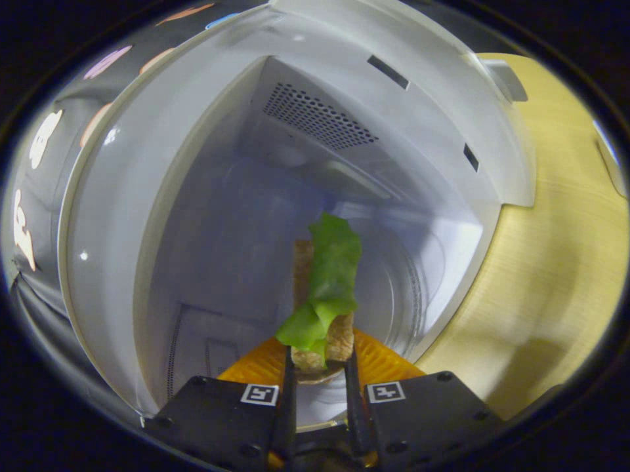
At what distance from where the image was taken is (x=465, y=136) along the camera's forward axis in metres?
0.088

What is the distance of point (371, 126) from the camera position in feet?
0.265

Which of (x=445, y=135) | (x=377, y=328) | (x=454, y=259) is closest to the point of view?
(x=445, y=135)

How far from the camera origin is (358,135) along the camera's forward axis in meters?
0.094

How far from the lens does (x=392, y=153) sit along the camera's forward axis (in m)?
0.098

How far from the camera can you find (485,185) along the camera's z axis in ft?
0.369

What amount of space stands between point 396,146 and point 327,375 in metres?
0.140

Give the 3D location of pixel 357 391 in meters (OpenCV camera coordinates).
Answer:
(0.017, 0.071, 0.061)

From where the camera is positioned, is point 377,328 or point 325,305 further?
point 377,328

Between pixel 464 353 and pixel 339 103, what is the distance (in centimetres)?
22.8

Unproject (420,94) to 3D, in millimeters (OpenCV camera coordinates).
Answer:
(52, -80, 71)

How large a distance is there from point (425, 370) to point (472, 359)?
5.2 cm

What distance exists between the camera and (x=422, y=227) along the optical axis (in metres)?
0.174

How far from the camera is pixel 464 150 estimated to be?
9.3cm

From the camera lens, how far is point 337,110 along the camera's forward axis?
77 millimetres

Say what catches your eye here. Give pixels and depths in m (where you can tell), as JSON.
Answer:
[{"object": "microwave oven", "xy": [172, 164]}, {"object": "green lettuce leaf", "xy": [326, 275]}, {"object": "vent grille", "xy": [317, 118], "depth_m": 0.091}]

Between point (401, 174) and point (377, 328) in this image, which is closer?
point (401, 174)

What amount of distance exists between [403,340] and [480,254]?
106 millimetres
